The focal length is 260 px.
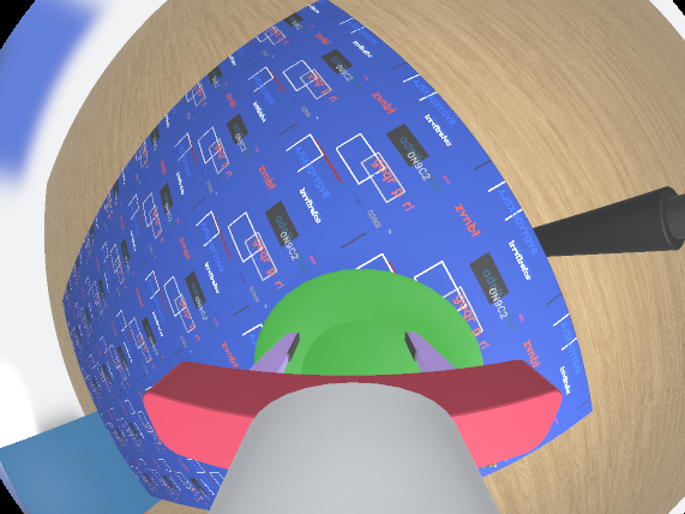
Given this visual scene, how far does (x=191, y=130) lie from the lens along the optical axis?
329mm

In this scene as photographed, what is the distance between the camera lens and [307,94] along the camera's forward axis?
27.8 centimetres

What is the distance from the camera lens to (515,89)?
73.5 cm

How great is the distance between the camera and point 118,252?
0.378m

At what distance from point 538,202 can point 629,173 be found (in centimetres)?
61.9

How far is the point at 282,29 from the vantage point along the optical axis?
297 mm

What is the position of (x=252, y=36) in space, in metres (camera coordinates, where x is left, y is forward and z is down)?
(0.552, 1.076, -1.312)

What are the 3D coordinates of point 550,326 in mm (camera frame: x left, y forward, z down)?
(-219, 202, 72)

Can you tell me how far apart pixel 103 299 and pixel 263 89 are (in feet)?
1.793

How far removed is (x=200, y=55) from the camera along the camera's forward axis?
3.894 ft

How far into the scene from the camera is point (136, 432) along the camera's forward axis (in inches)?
15.18

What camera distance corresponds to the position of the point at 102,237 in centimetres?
40.3

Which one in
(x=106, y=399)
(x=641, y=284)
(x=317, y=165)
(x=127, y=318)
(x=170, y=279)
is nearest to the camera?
(x=317, y=165)

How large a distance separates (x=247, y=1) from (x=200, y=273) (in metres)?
2.132

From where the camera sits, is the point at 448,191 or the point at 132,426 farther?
the point at 132,426

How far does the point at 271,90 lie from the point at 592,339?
126.1cm

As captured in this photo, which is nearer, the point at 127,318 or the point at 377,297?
the point at 377,297
